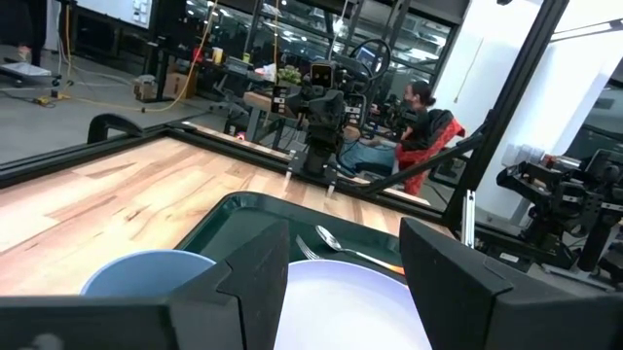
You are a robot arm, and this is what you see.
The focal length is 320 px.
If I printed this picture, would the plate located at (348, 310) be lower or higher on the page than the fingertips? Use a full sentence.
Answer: The plate located at (348, 310) is lower in the picture.
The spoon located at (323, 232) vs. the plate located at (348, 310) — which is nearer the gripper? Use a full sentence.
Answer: Between the spoon located at (323, 232) and the plate located at (348, 310), the end effector is closest to the plate.
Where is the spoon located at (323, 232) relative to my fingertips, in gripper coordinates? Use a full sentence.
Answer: Using the gripper's own axes, the move from the fingertips to the spoon located at (323, 232) is 0.003 m right, 0.205 m down and 0.359 m forward.
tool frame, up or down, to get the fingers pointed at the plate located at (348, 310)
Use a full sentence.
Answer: To aim directly at the plate located at (348, 310), the end effector must shift, in its own frame, down.
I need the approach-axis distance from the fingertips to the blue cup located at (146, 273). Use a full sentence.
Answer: The approach-axis offset between the TCP and the blue cup located at (146, 273) is 0.069 m.
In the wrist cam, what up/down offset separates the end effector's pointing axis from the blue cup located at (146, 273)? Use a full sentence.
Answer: In the wrist camera image, the vertical offset of the blue cup located at (146, 273) from the gripper's pointing line is 0.069 m down.
